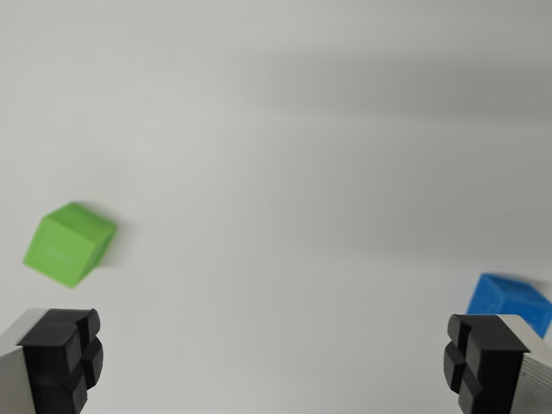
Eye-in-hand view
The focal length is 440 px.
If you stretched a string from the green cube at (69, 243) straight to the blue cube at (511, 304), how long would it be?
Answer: approx. 420 mm
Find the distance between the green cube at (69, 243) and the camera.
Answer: approx. 413 mm
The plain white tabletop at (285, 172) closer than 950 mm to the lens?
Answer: yep
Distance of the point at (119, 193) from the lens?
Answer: approx. 454 mm
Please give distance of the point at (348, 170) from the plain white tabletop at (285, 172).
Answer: approx. 63 mm
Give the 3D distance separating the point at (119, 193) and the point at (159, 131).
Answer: approx. 79 mm
